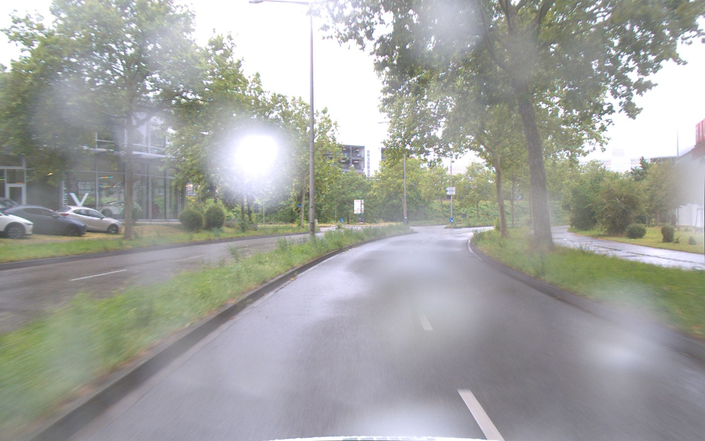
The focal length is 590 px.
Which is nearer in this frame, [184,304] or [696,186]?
[184,304]

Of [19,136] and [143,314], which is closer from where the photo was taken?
[143,314]

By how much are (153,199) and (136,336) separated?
43868 mm

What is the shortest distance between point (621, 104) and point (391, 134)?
19.8 m

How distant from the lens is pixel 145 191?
157 ft

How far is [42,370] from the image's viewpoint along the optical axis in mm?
4819

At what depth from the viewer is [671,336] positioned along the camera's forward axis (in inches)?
307

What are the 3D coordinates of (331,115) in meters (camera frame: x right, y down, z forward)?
(-2.65, -9.36, 57.34)

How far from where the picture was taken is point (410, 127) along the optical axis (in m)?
35.4

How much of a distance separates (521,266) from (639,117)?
19.3 feet

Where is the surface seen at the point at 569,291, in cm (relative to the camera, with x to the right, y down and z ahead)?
(427, 144, 1198)

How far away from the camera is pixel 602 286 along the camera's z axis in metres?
11.7

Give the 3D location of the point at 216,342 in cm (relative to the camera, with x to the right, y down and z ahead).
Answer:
(-174, 147, 727)

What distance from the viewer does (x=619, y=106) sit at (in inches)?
722

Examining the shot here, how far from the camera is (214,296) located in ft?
29.0

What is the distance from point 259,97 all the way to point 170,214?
1353 cm

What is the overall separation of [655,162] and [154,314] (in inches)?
3060

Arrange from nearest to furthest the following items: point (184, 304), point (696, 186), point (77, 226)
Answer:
1. point (184, 304)
2. point (77, 226)
3. point (696, 186)

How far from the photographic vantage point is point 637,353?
6983 millimetres

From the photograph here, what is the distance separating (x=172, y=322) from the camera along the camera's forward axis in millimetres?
7140

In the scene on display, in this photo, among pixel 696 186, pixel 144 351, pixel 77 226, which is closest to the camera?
pixel 144 351

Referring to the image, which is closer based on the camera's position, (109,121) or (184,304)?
(184,304)

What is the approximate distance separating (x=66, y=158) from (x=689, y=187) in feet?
156
